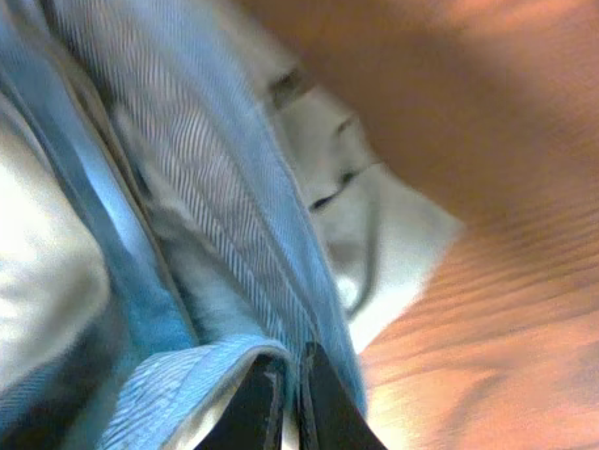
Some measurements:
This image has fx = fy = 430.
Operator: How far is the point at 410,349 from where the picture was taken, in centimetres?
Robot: 22.2cm, roughly.
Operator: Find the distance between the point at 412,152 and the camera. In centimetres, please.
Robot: 22.9cm, roughly.
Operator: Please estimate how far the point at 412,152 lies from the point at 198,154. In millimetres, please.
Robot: Around 112mm.
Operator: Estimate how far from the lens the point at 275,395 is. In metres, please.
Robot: 0.071m, roughly.
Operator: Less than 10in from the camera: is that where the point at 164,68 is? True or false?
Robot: true
